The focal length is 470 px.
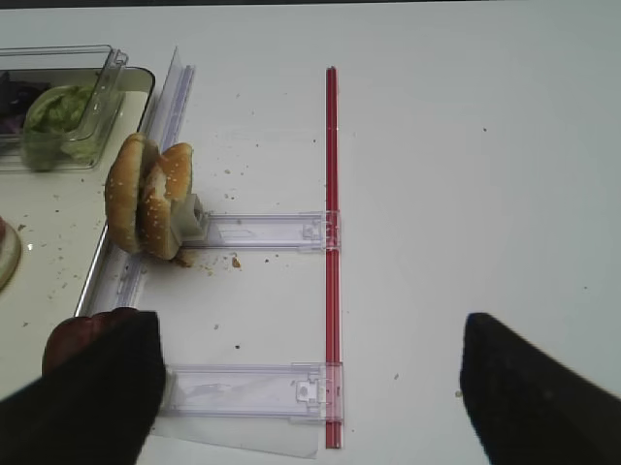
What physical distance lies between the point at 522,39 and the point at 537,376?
22.54 inches

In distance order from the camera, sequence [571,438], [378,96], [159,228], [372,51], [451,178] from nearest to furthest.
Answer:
[571,438] → [159,228] → [451,178] → [378,96] → [372,51]

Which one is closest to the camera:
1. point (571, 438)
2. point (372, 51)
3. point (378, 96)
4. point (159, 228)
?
point (571, 438)

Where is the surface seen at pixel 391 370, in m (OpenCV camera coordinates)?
(0.056, 0.108, 0.337)

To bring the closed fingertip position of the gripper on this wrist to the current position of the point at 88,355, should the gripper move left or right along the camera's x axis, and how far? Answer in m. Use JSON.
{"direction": "left", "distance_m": 0.044}

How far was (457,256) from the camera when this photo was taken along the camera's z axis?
0.390 m

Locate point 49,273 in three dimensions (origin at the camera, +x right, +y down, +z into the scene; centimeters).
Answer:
(-21.5, 4.6, 38.9)

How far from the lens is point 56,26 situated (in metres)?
0.606

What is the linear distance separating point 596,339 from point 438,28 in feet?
1.317

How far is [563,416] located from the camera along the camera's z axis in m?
0.075

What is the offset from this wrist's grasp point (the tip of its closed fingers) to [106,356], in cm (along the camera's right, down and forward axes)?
(-4.0, -0.6, -2.7)

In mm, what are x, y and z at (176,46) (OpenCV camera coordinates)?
(-165, -208, 575)

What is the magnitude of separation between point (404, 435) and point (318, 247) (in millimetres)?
156

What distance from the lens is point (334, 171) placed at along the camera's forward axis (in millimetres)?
449

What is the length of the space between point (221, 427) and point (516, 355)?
270mm

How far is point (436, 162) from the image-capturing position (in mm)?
453

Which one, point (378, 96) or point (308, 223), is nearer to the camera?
point (308, 223)

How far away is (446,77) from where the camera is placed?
52.6 centimetres

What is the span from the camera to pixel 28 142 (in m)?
0.437

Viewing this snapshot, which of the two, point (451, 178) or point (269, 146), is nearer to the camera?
point (451, 178)

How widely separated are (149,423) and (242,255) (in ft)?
0.943

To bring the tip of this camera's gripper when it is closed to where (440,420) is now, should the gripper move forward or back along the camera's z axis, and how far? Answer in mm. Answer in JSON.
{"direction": "forward", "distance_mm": 197}

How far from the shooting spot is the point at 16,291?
1.247ft

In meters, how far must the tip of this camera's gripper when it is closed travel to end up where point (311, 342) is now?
0.238

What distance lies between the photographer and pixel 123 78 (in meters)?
0.510

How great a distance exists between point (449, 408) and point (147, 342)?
268mm

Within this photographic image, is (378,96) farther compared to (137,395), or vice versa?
(378,96)
